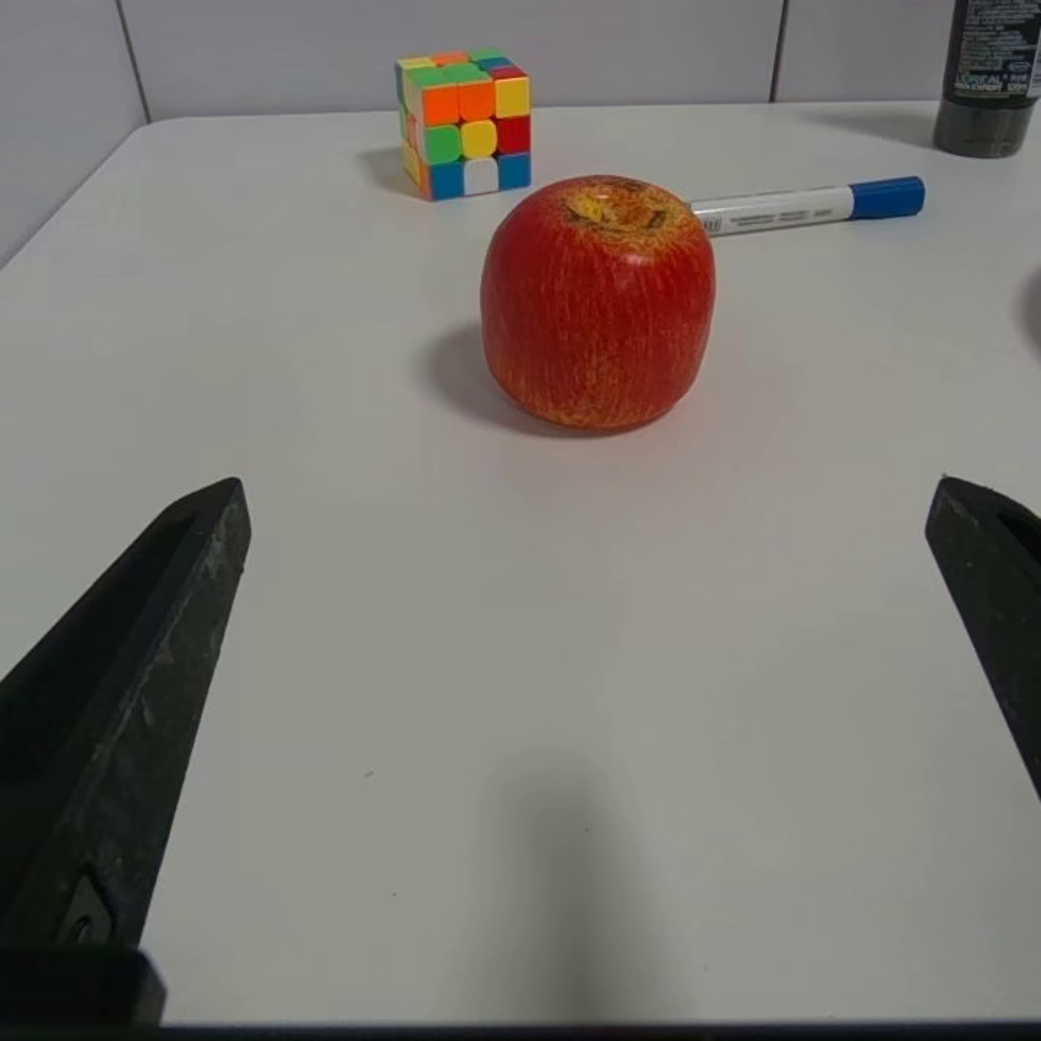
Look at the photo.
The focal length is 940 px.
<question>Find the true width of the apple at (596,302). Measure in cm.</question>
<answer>7.8cm</answer>
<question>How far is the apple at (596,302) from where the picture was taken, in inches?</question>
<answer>11.5in</answer>
